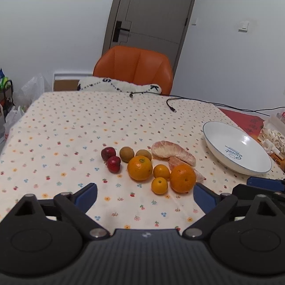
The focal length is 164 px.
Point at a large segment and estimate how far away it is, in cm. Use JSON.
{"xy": [173, 152], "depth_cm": 29.8}
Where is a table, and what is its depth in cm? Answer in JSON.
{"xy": [64, 122], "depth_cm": 32.9}
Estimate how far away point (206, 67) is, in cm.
130.5
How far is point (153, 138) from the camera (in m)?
0.35
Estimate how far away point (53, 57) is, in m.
1.24
